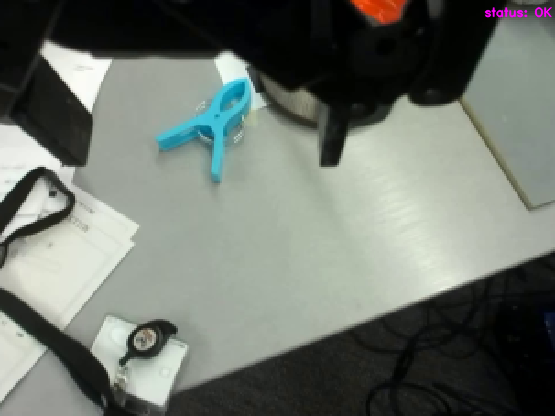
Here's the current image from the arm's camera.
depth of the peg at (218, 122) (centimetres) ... 45.1
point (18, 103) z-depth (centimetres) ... 12.0
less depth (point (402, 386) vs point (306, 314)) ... point (306, 314)
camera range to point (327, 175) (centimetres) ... 45.2
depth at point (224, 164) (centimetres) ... 45.7
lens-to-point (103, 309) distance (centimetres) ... 40.0
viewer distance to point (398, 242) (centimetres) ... 42.6
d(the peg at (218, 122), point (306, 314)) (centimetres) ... 21.7
